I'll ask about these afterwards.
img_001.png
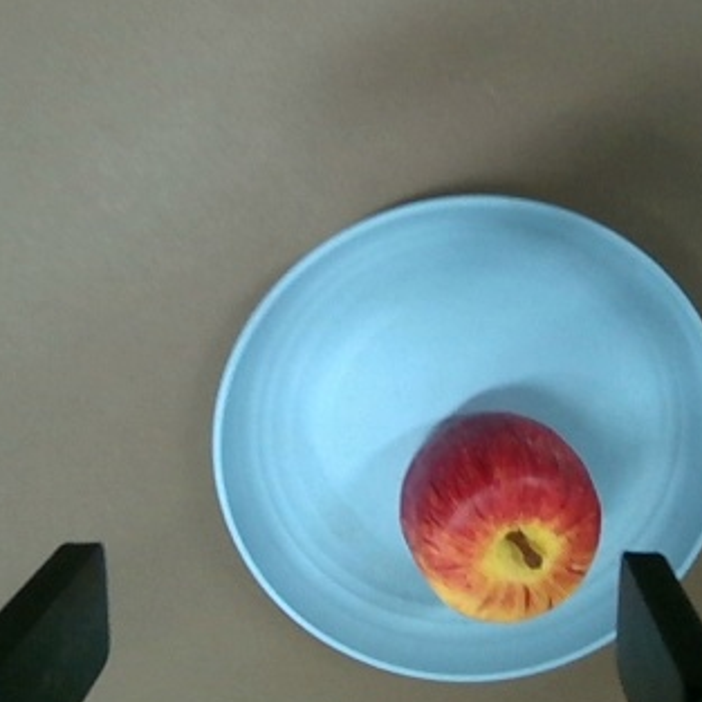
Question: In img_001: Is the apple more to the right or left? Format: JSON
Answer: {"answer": "right"}

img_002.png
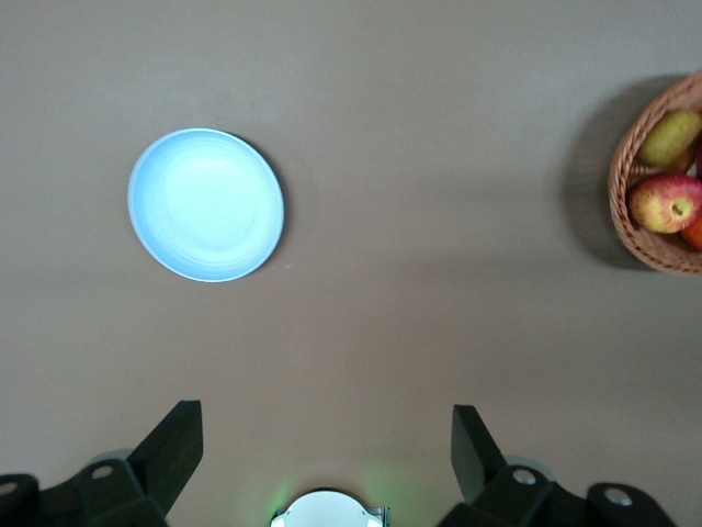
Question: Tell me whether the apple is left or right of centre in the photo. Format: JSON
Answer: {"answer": "right"}

